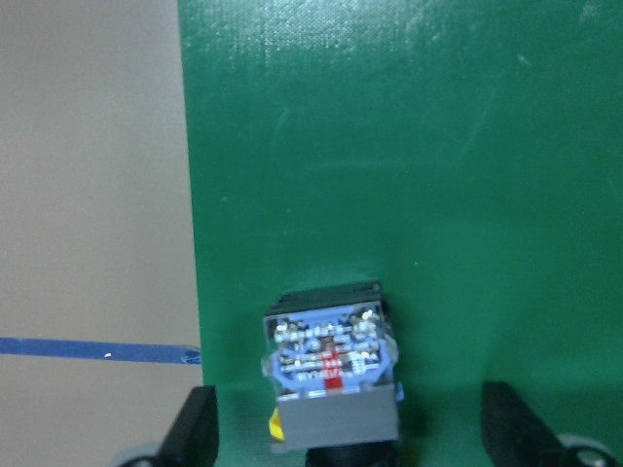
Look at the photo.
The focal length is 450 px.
between the spot located at (439, 146) and pixel (50, 96) which is further from camera
Answer in a sentence. -> Of the two, the spot located at (439, 146) and pixel (50, 96), the farther is pixel (50, 96).
how far away is the spot located at (276, 425) from the camera in this shot
Report lengths in mm. Answer in a sentence. -> Measured from the camera, the spot located at (276, 425) is 142 mm away.
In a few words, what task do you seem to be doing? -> Picking up a small device
whats closer to the camera pixel (565, 161) or pixel (1, 262)
Answer in a sentence. -> In the depth comparison of pixel (565, 161) and pixel (1, 262), the closer one is pixel (565, 161).
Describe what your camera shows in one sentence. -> A small boxy device with a clear front showing blue, white and red parts sits on a green surface between two dark gripper fingers, with a grey surface and a strip of blue tape to the left.
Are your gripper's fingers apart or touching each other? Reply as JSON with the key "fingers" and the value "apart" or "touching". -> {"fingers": "apart"}
